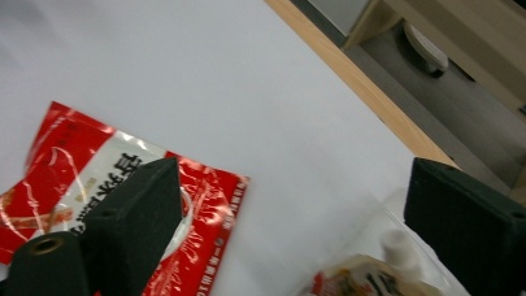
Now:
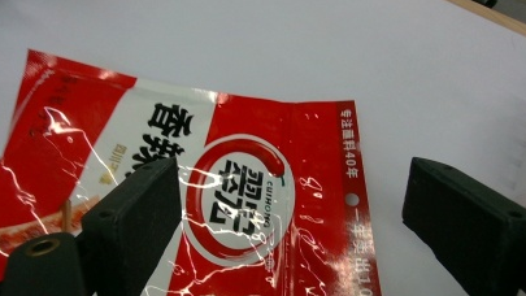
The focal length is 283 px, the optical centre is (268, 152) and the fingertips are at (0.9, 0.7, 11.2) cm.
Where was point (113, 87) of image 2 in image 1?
[100, 136]
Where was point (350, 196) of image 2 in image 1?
[218, 239]
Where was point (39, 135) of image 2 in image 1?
[46, 164]
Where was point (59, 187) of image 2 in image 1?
[51, 198]
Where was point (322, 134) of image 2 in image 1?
[220, 195]
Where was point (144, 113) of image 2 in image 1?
[113, 158]
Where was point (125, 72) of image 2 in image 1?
[112, 125]
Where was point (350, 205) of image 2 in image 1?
[216, 245]
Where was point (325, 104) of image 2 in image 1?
[230, 175]
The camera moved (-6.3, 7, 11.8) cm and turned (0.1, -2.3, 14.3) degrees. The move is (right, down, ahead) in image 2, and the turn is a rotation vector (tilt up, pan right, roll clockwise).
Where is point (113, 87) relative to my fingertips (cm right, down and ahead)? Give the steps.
Same point in image 1: (100, 136)
Lens distortion: small
With the camera's turn undone = (100, 136) rotated by (-0.1, 2.3, -14.3) degrees = (116, 177)
Disparity in y = 177 − 87 = 90 px
Pixels from centre = 177 − 152 = 25 px
Depth = (focal length × move down − pixels from centre × move ahead) / disparity = (283 × 7 − 25 × 11.8) / 90 = (1981 − 295) / 90 = 1686 / 90 = 18.7 cm
Right of the camera = (x − centre x) × depth / focal length = (113 − 268) × 18.7 / 283 = -10.2 cm
Down from the camera = (y − centre y) × depth / focal length = (87 − 152) × 18.7 / 283 = -4.3 cm
From the fingertips = (right, down, depth) − fingertips = (-10.2, -4.3, 18.7) − (0.9, 0.7, 11.2) = (-11.1, -5.0, 7.5) cm
Between the fingers? no
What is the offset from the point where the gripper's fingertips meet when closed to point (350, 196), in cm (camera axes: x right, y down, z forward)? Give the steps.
Same point in image 1: (218, 239)
Lens distortion: small
With the camera's turn undone = (218, 239) rotated by (-0.1, 2.3, -14.3) degrees = (252, 247)
Disparity in x = 252 − 350 = -98 px
Pixels from centre = 252 − 268 = -16 px
Depth = (focal length × move right − pixels from centre × move ahead) / disparity = (283 × (-6.3) − (-16) × 11.8) / (-98) = (-1782.9 − (-188.8)) / (-98) = -1594.1 / (-98) = 16.3 cm
Right of the camera = (x − centre x) × depth / focal length = (350 − 268) × 16.3 / 283 = 4.7 cm
Down from the camera = (y − centre y) × depth / focal length = (196 − 152) × 16.3 / 283 = 2.5 cm
From the fingertips = (right, down, depth) − fingertips = (4.7, 2.5, 16.3) − (0.9, 0.7, 11.2) = (3.8, 1.8, 5.1) cm
Between the fingers? no
